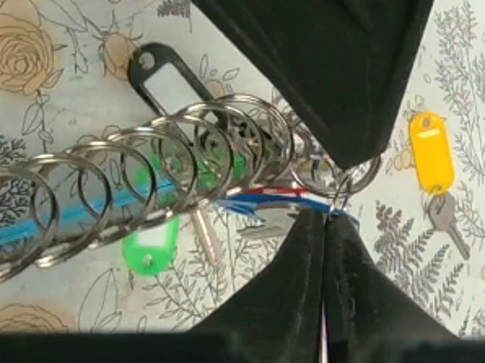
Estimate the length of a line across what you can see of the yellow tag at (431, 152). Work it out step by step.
True size ≈ 4.7 cm
Opposite edges: (423, 112), (439, 192)
Size in the image = √((439 - 423)² + (192 - 112)²) = 82 px
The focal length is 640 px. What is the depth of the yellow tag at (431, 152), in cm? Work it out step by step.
Depth = focal length · true size / size in the image = 640 · 4.7 / 82 = 36.7 cm
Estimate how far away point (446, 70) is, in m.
0.395
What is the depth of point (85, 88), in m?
0.236
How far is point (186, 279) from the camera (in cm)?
26.2
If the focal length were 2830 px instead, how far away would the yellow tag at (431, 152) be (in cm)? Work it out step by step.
Depth = focal length · true size / size in the image = 2830 · 4.7 / 82 = 162.2 cm
